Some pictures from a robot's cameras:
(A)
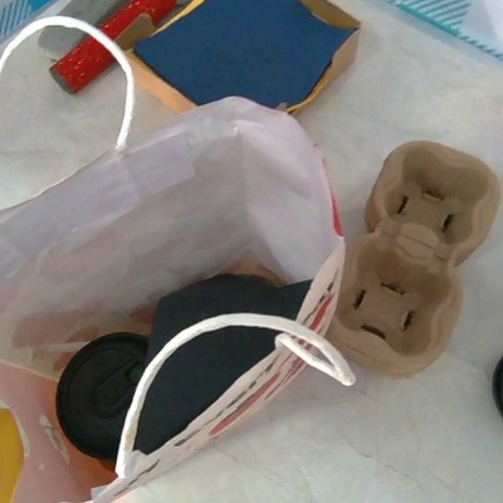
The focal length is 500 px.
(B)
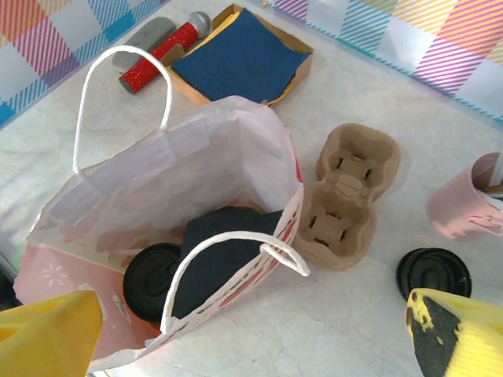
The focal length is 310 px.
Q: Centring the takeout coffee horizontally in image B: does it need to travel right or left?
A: Right.
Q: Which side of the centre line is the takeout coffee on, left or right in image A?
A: Left.
